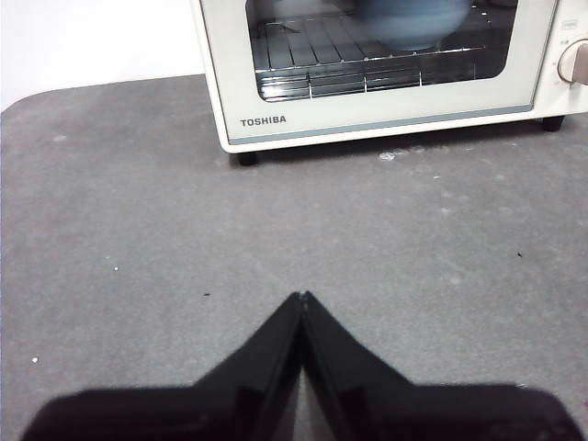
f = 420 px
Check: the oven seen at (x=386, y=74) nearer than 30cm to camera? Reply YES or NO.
NO
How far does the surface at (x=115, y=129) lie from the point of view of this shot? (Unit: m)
Approx. 0.526m
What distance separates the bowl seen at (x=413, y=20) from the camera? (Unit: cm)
Approx. 35.9cm
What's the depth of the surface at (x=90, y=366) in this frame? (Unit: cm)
Approx. 24.5cm
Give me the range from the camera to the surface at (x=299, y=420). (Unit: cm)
Approx. 20.8cm
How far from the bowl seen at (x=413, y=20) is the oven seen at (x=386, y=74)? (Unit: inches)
Approx. 1.9in
